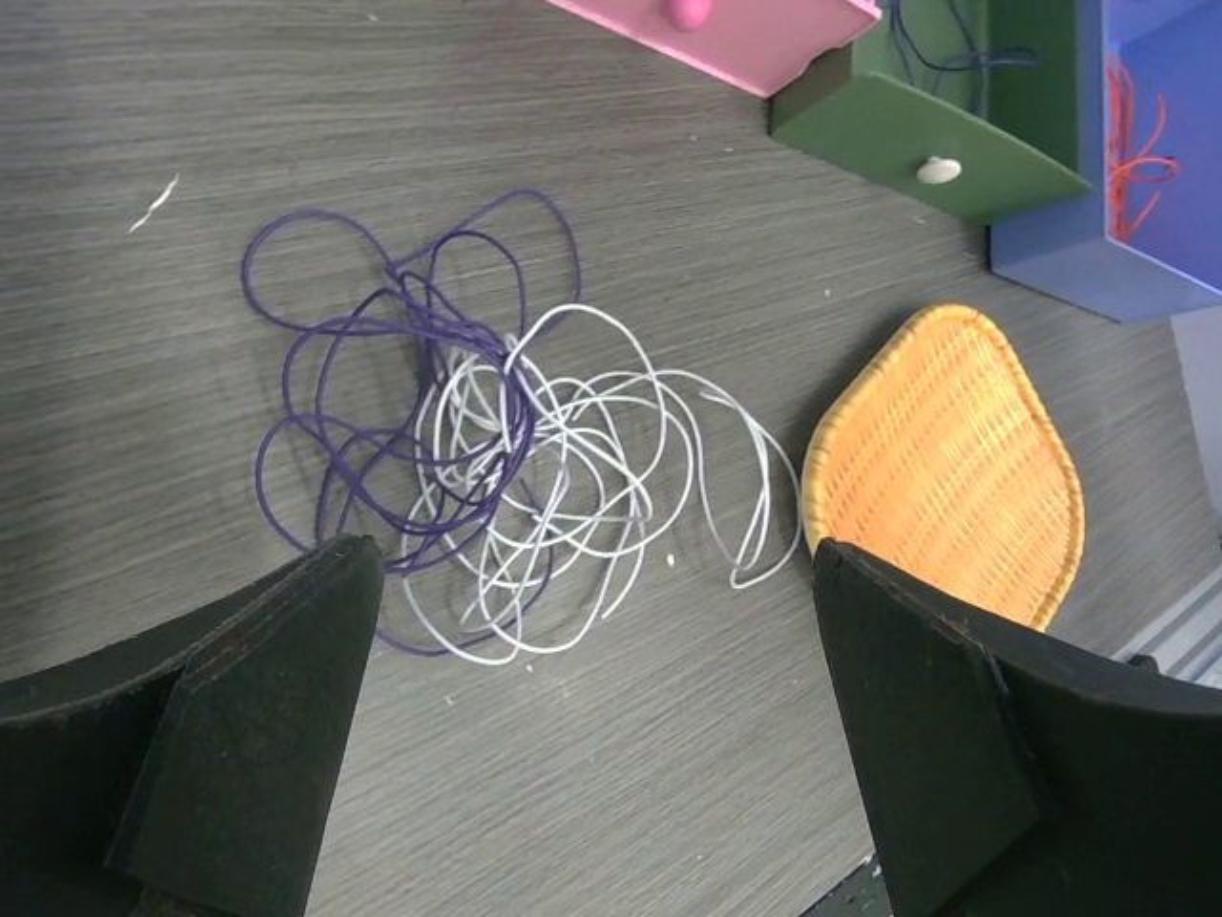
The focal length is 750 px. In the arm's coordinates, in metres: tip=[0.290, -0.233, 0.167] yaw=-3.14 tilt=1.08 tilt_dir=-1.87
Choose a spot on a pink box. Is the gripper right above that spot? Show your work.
Pink box: pixel (757, 46)
Where the gripper would land: (410, 556)
Offset right in the image ≈ 0.146 m
Offset up in the image ≈ 0.237 m
Image right, in the arm's axes = (cos(yaw), sin(yaw)) = (cos(-3.14), sin(-3.14)) = (-1.000, -0.002)
Image up, in the arm's axes = (-sin(yaw), cos(yaw)) = (0.002, -1.000)
Move = offset right × image right + offset up × image up = 0.146 × (-1.000, -0.002) + 0.237 × (0.002, -1.000) = (-0.146, -0.237) m
New position = tip + move = (0.290, -0.233) + (-0.146, -0.237) = (0.144, -0.470) m
Distance to move = √((-0.146)² + (-0.237)²) = 0.278 m
Lined up (within 0.02 m)? 0.278 ≥ 0.02, so no
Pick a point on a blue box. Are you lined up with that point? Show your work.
Blue box: pixel (1058, 249)
Where the gripper would land: (410, 556)
Offset right in the image ≈ 0.358 m
Offset up in the image ≈ 0.177 m
Image right, in the arm's axes = (cos(yaw), sin(yaw)) = (cos(-3.14), sin(-3.14)) = (-1.000, -0.002)
Image up, in the arm's axes = (-sin(yaw), cos(yaw)) = (0.002, -1.000)
Move = offset right × image right + offset up × image up = 0.358 × (-1.000, -0.002) + 0.177 × (0.002, -1.000) = (-0.358, -0.178) m
New position = tip + move = (0.290, -0.233) + (-0.358, -0.178) = (-0.068, -0.411) m
Distance to move = √((-0.358)² + (-0.178)²) = 0.400 m
Lined up (within 0.02 m)? 0.400 ≥ 0.02, so no
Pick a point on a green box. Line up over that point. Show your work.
Green box: pixel (850, 113)
Where the gripper would land: (410, 556)
Offset right in the image ≈ 0.195 m
Offset up in the image ≈ 0.213 m
Image right, in the arm's axes = (cos(yaw), sin(yaw)) = (cos(-3.14), sin(-3.14)) = (-1.000, -0.002)
Image up, in the arm's axes = (-sin(yaw), cos(yaw)) = (0.002, -1.000)
Move = offset right × image right + offset up × image up = 0.195 × (-1.000, -0.002) + 0.213 × (0.002, -1.000) = (-0.195, -0.213) m
New position = tip + move = (0.290, -0.233) + (-0.195, -0.213) = (0.095, -0.446) m
Distance to move = √((-0.195)² + (-0.213)²) = 0.289 m
Lined up to begin with (within 0.02 m)? 0.289 ≥ 0.02, so no
